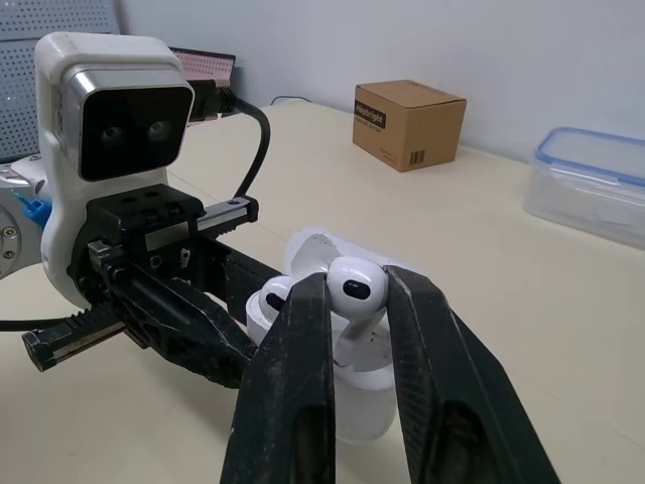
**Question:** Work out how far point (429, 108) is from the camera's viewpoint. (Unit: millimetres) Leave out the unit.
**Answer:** 575

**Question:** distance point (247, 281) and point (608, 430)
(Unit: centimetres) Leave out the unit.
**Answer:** 26.7

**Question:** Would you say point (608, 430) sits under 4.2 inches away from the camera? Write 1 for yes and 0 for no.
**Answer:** 0

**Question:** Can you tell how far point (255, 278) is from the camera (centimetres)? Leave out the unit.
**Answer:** 15.2

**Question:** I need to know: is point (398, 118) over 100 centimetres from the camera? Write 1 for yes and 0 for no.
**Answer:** 0

